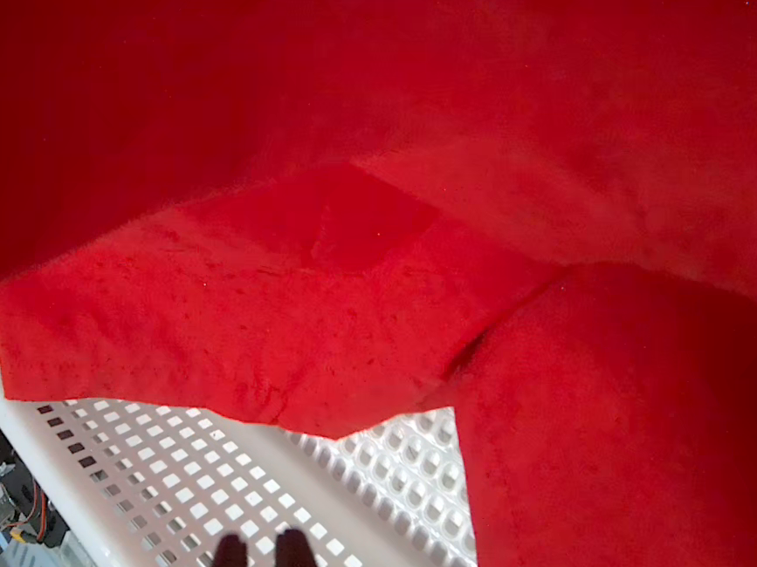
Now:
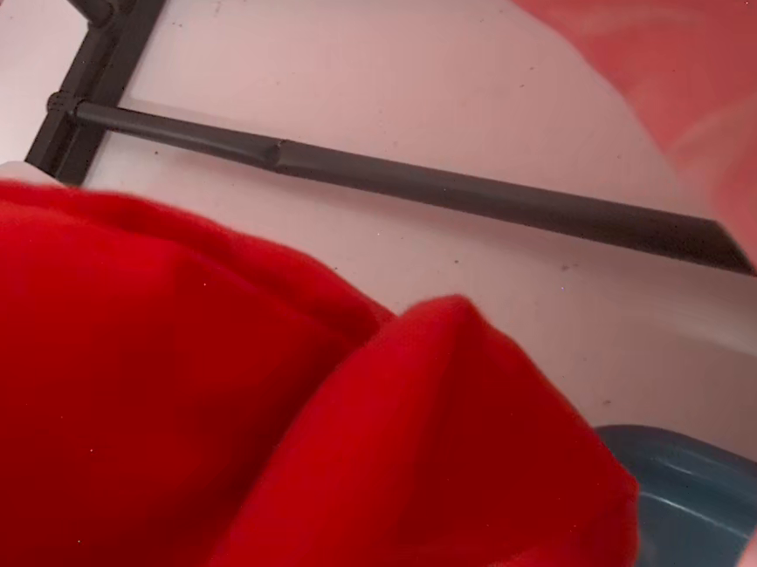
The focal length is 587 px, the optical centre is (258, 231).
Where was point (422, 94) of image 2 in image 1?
out of view
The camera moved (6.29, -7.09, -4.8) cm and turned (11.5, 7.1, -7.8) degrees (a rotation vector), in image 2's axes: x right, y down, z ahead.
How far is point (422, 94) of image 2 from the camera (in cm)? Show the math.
Match in image 1: out of view, so can't triangulate
Estimated depth ~ 37.5 cm
